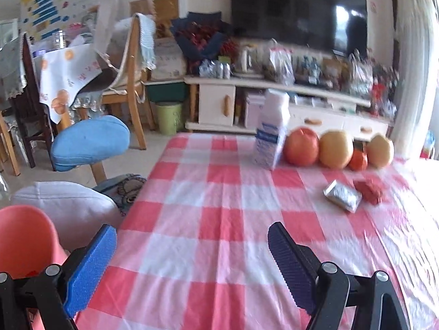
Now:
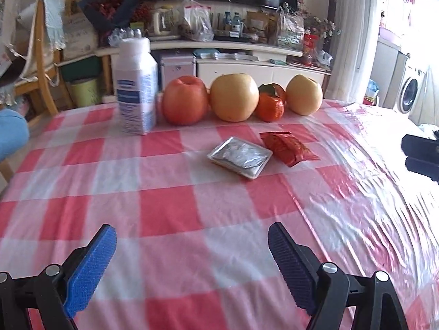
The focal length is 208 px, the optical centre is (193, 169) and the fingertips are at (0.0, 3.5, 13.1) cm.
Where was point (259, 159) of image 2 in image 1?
[355, 199]
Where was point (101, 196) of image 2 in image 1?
[252, 211]
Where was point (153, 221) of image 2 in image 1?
[295, 233]
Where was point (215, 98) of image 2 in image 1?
[323, 149]
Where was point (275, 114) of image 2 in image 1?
[362, 166]
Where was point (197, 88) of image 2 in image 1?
[314, 139]
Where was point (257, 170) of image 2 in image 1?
[355, 206]
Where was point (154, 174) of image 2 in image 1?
[288, 201]
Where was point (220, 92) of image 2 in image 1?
[328, 145]
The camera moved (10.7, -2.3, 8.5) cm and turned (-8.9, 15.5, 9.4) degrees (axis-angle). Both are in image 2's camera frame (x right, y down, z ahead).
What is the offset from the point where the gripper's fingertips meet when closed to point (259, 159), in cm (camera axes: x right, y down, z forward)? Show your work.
In image 1: (355, 199)
Lens distortion: too large to triangulate
Depth by eye ≈ 23.9 cm
Right of the camera ≈ 7.8 cm
Down from the camera ≈ -1.3 cm
From the fingertips = (right, down, depth) − fingertips = (7.8, -1.3, 23.9) − (0.0, 3.5, 13.1) = (7.8, -4.8, 10.8) cm
If I closed now, would that point be between the fingertips? no
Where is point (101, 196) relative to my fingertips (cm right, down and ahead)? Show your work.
In image 1: (252, 211)
Lens distortion: too large to triangulate
Depth by eye ≈ 20.5 cm
Right of the camera ≈ -9.8 cm
Down from the camera ≈ 2.8 cm
From the fingertips = (right, down, depth) − fingertips = (-9.8, 2.8, 20.5) − (0.0, 3.5, 13.1) = (-9.8, -0.7, 7.4) cm
If I closed now, would that point be between the fingertips? no
